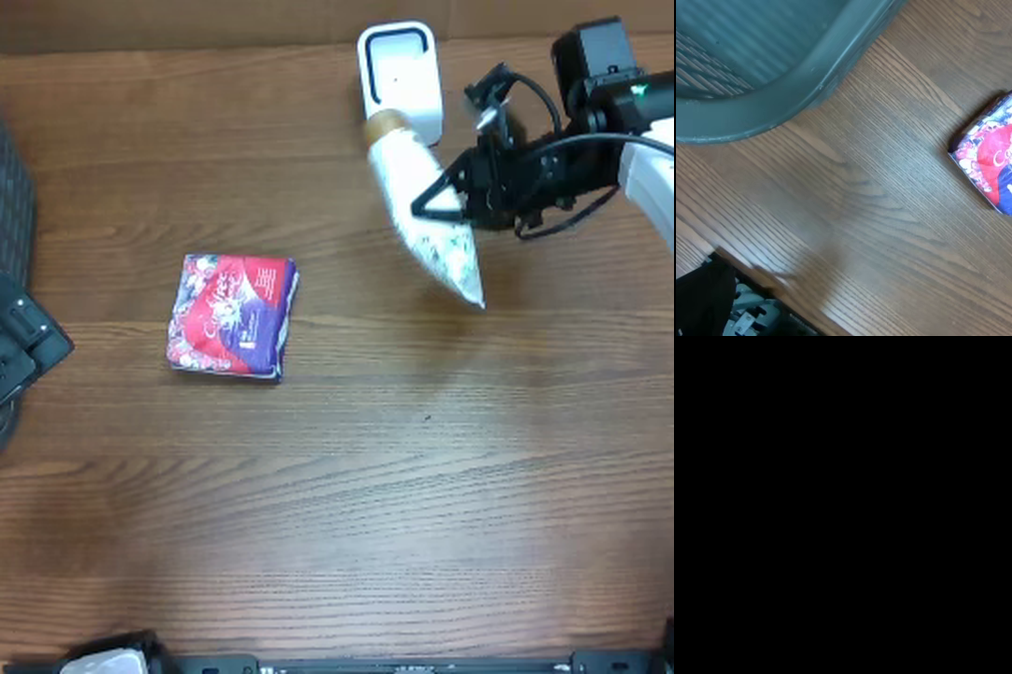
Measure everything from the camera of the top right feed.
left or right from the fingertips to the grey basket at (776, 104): Left.
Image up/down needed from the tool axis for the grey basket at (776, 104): Up.
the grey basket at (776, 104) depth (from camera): 18 cm.
